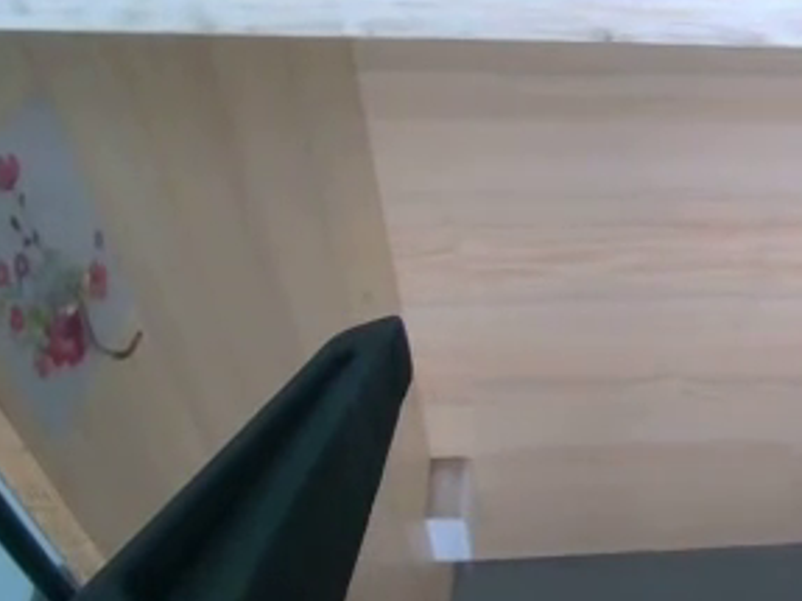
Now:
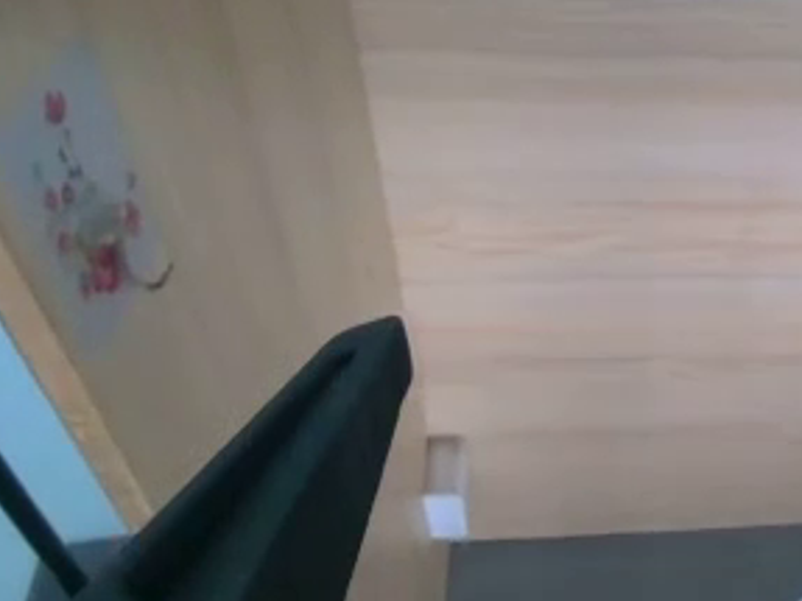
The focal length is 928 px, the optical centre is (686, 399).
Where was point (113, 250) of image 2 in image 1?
[75, 319]
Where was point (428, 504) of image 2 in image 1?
[431, 527]
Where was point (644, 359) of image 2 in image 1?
[652, 380]
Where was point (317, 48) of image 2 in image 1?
[309, 74]
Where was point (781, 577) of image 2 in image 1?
[792, 598]
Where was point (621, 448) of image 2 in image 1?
[629, 469]
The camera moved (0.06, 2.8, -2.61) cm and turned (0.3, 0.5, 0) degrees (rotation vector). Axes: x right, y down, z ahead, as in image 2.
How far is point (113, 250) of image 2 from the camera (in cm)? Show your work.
Same point in image 1: (75, 319)
Lens distortion: small
Corrected for the turn = (75, 319) rotated by (-0.3, -0.5, 0) degrees = (64, 323)
Disparity in y = 323 - 250 = 73 px
Pixels from centre = 323 - 399 = -76 px
Depth = (focal length * move down - pixels from centre * move ahead) / disparity = (928 * 2.8 - (-76) * (-2.61)) / 73 = (2598.4 - 198.36) / 73 = 2400.04 / 73 = 32.9 cm
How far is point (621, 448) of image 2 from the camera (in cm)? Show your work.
Same point in image 1: (629, 469)
Lens distortion: small
Corrected for the turn = (629, 469) rotated by (-0.3, -0.5, 0) degrees = (621, 474)
Disparity in y = 474 - 448 = 26 px
Pixels from centre = 474 - 399 = 75 px
Depth = (focal length * move down - pixels from centre * move ahead) / disparity = (928 * 2.8 - 75 * (-2.61)) / 26 = (2598.4 - (-195.75)) / 26 = 2794.15 / 26 = 107.5 cm
